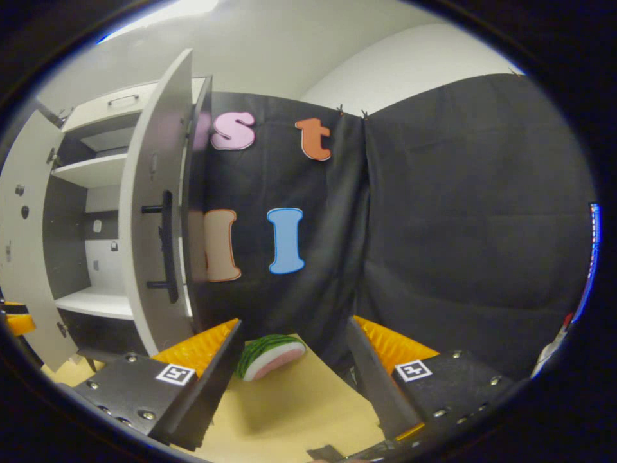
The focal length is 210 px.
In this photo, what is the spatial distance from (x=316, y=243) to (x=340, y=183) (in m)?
0.361

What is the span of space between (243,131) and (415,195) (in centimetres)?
82.6

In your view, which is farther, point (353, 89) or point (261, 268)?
point (353, 89)

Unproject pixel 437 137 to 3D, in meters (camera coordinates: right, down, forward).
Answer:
(0.586, -0.475, 0.703)

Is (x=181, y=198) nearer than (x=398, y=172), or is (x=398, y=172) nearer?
(x=181, y=198)

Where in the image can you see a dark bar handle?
(166, 248)

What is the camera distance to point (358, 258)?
3.403 ft

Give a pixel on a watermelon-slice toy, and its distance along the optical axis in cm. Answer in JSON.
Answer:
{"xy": [270, 354], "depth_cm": 57.1}

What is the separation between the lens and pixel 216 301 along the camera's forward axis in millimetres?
737

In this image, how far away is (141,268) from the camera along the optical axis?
167 millimetres

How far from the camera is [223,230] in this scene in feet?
2.451

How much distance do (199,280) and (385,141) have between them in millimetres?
1113

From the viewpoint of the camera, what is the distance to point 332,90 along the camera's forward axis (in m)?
1.609

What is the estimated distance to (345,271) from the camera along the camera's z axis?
101.3 cm

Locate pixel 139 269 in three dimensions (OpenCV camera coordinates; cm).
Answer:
(-18.1, 4.5, 16.4)

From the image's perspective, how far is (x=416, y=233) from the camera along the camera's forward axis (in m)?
0.814

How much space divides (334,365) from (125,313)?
1159 millimetres

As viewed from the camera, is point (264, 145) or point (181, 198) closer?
point (181, 198)

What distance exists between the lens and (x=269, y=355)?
0.569 m
